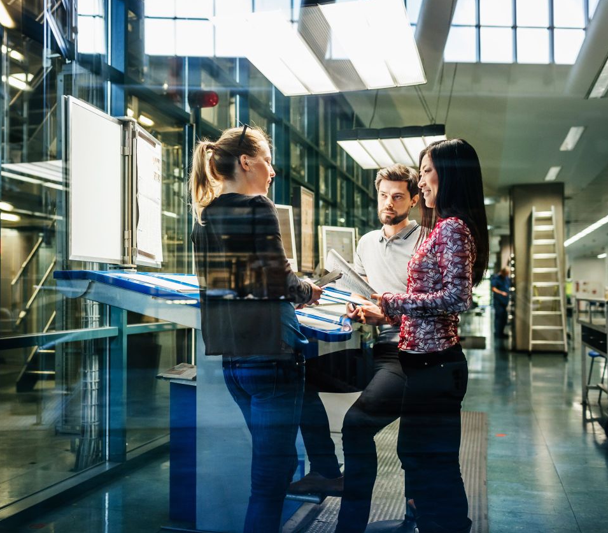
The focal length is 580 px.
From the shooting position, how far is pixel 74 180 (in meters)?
2.54

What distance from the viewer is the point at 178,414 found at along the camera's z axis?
2.46 metres

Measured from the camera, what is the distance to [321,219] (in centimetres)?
229

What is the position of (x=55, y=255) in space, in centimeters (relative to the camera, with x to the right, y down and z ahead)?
(-147, -7, 342)

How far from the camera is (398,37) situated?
7.63 ft

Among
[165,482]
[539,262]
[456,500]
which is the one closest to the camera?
[456,500]

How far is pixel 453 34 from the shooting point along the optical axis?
2350 millimetres

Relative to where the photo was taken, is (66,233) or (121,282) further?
(66,233)

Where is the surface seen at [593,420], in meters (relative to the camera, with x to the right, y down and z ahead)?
(1.34, 0.71, 2.69)

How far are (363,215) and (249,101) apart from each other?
0.74 m

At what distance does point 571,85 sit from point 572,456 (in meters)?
1.68

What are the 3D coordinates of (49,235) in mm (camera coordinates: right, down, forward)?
(-1848, -225, 4227)

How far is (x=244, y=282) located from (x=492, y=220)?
0.88 metres

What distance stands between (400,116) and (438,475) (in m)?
1.34

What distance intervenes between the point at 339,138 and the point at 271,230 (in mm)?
570

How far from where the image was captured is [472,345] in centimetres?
214

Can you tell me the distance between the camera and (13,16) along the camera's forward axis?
3.09 m

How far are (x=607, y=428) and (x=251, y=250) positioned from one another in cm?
194

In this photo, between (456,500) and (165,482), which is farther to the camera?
(165,482)

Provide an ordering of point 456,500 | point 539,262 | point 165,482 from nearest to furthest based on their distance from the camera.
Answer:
point 456,500
point 539,262
point 165,482

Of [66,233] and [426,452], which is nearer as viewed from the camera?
[426,452]

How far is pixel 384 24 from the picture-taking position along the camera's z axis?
2331 millimetres

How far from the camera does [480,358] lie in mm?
2180
